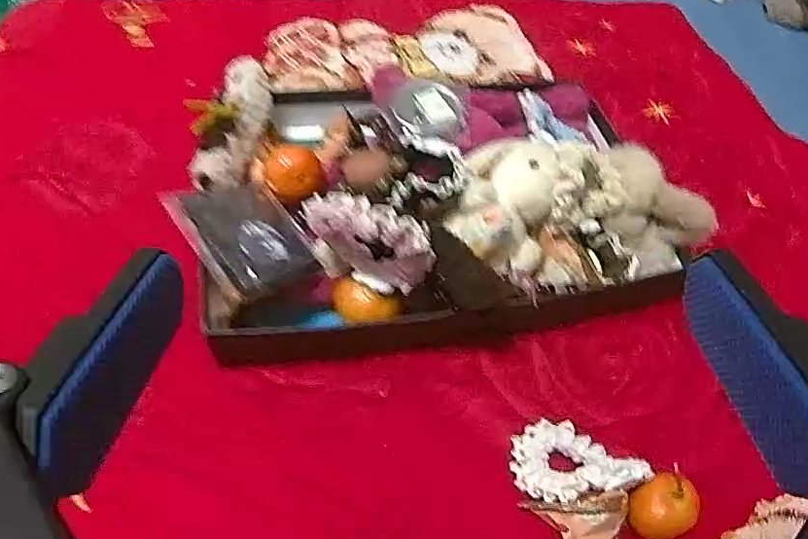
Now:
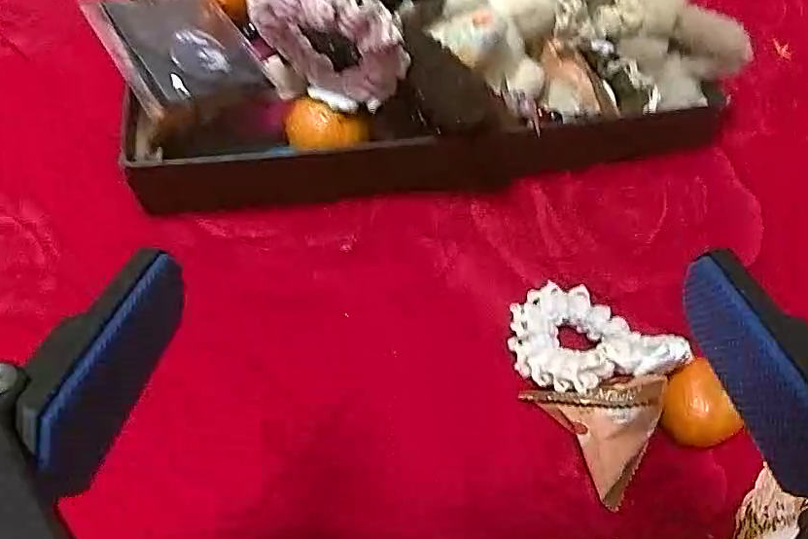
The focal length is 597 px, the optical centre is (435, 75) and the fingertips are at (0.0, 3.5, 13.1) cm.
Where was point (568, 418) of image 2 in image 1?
[555, 521]
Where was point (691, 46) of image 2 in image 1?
[667, 219]
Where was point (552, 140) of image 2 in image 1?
[547, 308]
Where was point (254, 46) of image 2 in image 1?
[303, 231]
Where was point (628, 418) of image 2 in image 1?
[599, 521]
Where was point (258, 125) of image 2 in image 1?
[311, 300]
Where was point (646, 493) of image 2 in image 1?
out of view
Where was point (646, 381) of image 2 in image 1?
[612, 495]
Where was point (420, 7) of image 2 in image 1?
[441, 205]
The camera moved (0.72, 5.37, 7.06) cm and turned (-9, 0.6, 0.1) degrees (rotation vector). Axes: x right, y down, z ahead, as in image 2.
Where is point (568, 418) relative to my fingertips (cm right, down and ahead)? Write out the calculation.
Same point in image 1: (555, 521)
Lens distortion: too large to triangulate
Depth by eye ≈ 19.4 cm
Right of the camera ≈ 5.0 cm
Down from the camera ≈ 12.9 cm
Offset = (right, down, depth) − fingertips = (5.0, 12.9, 19.4) − (0.0, 3.5, 13.1) = (5.0, 9.4, 6.3) cm
Between the fingers? no
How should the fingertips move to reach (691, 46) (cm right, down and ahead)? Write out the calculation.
Same point in image 1: (667, 219)
Lens distortion: too large to triangulate
Depth by eye ≈ 31.7 cm
Right of the camera ≈ 14.6 cm
Down from the camera ≈ -1.7 cm
Offset = (right, down, depth) − fingertips = (14.6, -1.7, 31.7) − (0.0, 3.5, 13.1) = (14.6, -5.2, 18.6) cm
Between the fingers? no
